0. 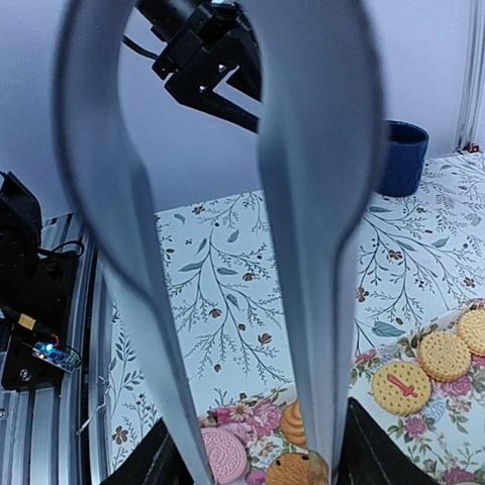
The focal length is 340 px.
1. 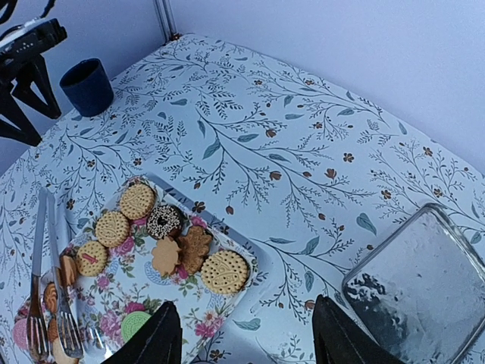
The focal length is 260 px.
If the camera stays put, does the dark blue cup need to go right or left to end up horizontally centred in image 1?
Right
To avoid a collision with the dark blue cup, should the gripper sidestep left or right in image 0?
Left
